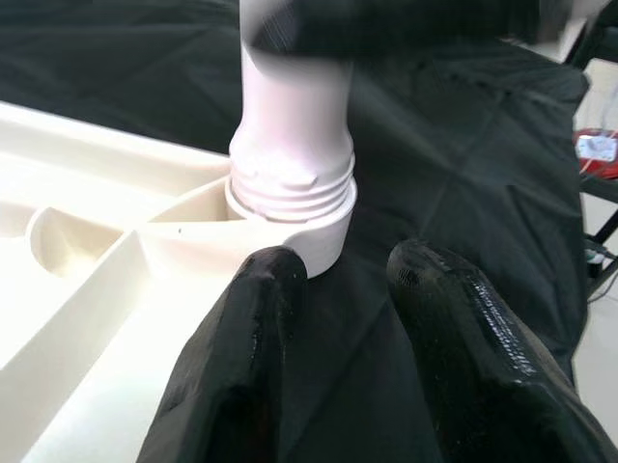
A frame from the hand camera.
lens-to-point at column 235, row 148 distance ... 15 cm
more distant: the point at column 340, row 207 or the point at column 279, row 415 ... the point at column 340, row 207
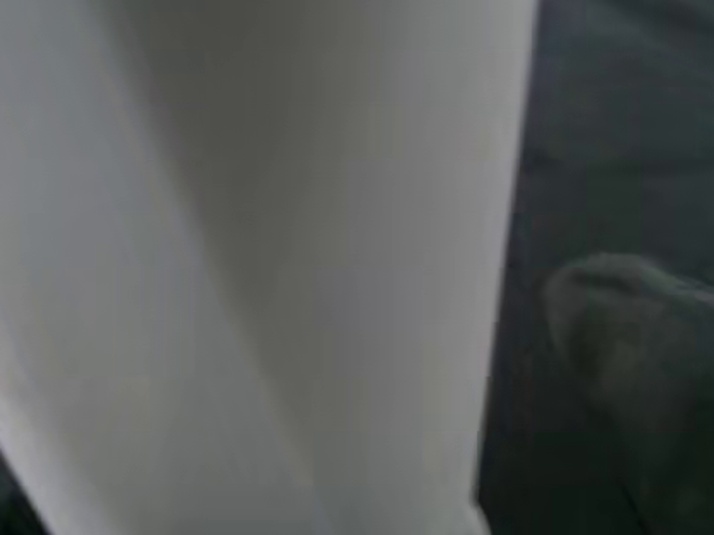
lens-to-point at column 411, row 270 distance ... 6 cm
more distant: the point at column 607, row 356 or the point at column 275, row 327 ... the point at column 607, row 356
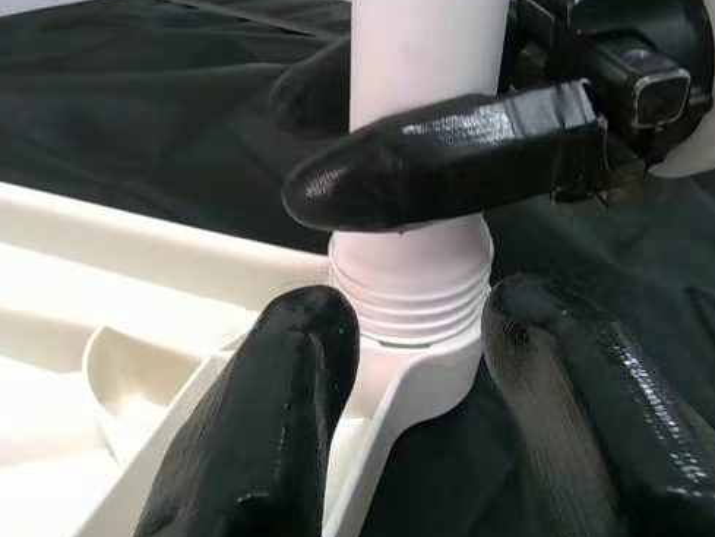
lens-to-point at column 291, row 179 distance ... 13 cm
